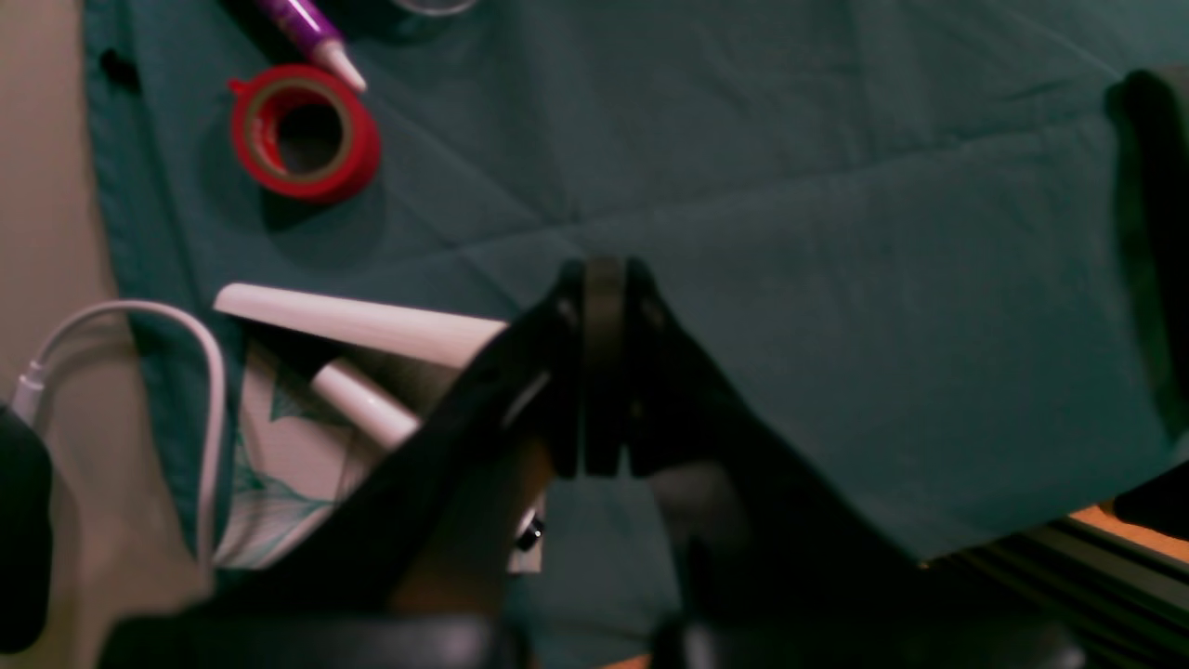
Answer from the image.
> Can the hand, opened 20 millimeters, get around the red tape roll?
Nope.
> If I'm looking through this camera, how far away is the red tape roll? A rough figure will do.
The red tape roll sits about 193 millimeters away.
